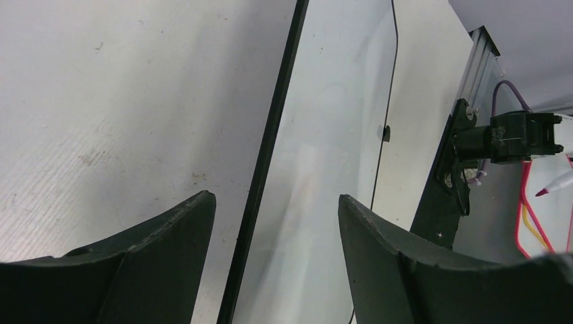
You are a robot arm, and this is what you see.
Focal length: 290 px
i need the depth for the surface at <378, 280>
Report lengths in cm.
8.3 centimeters

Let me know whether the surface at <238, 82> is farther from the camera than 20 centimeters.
Yes

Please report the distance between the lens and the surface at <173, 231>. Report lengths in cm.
9.7 centimeters

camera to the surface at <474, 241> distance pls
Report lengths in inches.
23.9 inches

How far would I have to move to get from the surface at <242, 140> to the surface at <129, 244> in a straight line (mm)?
265 millimeters

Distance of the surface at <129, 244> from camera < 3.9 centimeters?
No

